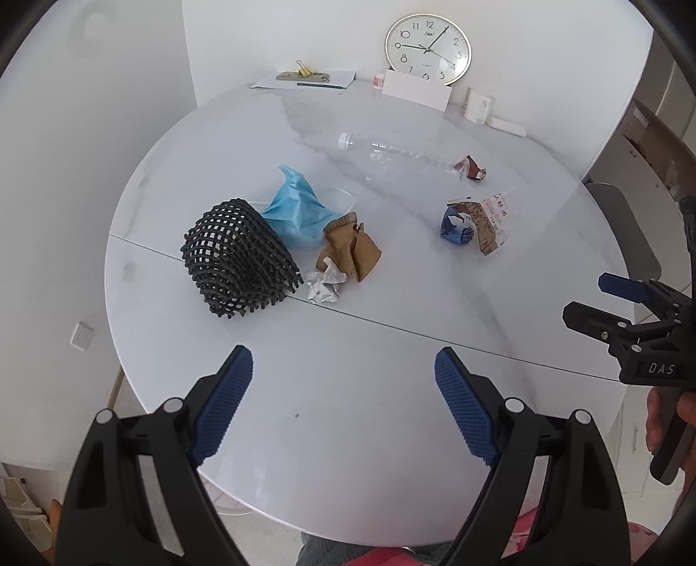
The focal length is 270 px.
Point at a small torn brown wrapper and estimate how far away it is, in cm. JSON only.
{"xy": [353, 252], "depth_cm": 31.3}
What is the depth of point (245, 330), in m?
0.28
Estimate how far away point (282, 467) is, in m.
0.21
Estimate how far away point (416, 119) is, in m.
0.56
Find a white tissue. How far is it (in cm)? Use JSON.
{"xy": [322, 284], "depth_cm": 28.1}
